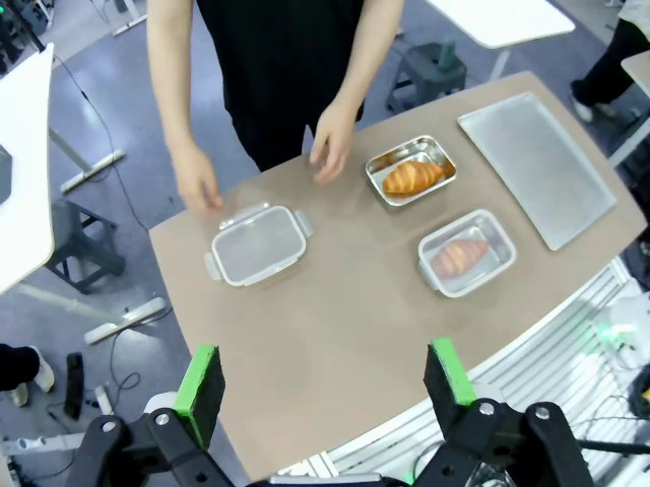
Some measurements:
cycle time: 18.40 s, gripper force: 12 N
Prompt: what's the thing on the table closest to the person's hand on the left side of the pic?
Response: a clear lid with side clips

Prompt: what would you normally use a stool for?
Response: A stool is normally used for sitting on.

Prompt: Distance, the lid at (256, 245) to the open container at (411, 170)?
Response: 0.368 m

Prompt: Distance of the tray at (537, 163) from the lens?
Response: 0.823 m

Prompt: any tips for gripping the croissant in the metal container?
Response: grip gently, it crushes easily

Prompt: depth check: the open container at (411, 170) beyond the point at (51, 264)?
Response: nope

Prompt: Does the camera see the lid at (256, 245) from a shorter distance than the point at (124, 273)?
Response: yep

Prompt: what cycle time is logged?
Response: The logged cycle time is 18.40 s.

